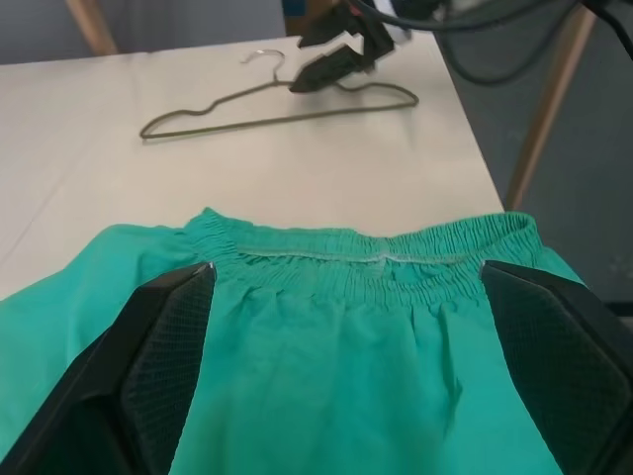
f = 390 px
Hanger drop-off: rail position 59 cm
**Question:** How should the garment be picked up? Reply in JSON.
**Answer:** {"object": "garment", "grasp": "pinch the gathered elastic edge", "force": "gentle but firm", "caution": "lift slowly so the fabric does not slip or snag"}

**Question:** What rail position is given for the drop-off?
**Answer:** The rail position given is 59 cm.

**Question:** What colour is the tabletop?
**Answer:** The tabletop is off-white.

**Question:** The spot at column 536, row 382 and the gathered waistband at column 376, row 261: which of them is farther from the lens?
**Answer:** The gathered waistband at column 376, row 261

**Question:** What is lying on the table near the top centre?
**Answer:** It is a clothes hanger.

